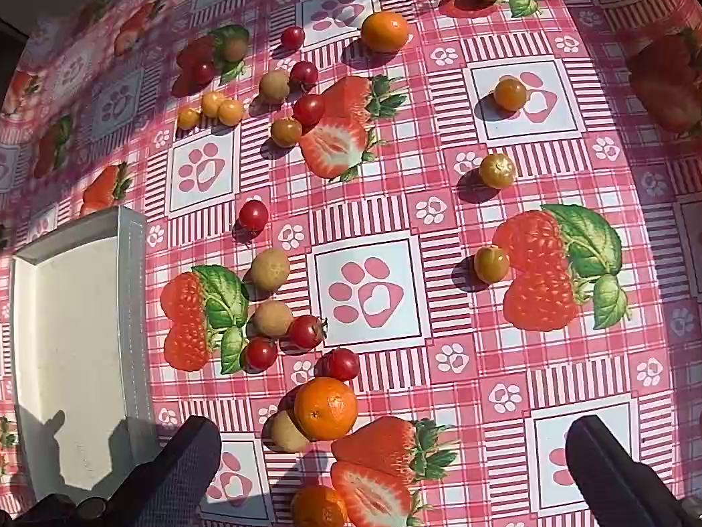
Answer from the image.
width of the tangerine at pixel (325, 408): 0.04 m
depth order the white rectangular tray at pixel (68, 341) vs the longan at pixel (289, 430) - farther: the white rectangular tray
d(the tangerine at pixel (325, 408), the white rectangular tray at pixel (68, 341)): 0.30 m
